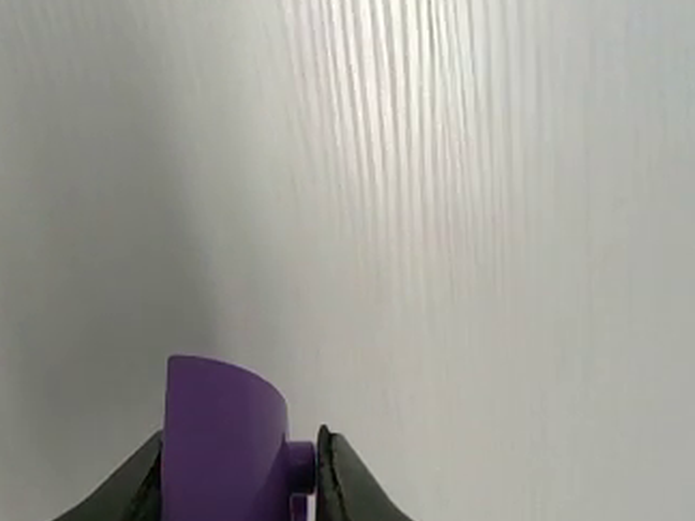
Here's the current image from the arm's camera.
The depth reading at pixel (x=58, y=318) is 27.9 centimetres.
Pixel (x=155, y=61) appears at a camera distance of 26.6 centimetres.
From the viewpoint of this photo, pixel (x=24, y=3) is 25.8 centimetres away.
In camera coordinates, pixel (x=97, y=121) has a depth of 26.7 centimetres.
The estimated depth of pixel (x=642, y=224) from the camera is 29.3 centimetres.
